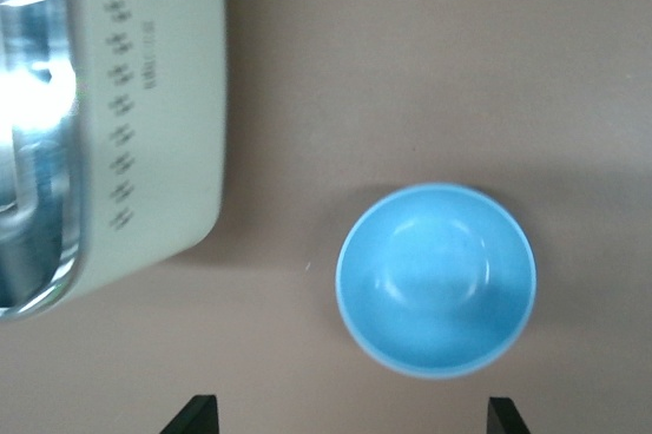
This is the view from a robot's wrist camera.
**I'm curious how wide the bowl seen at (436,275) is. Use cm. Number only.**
14

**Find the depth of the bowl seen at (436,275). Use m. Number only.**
0.35

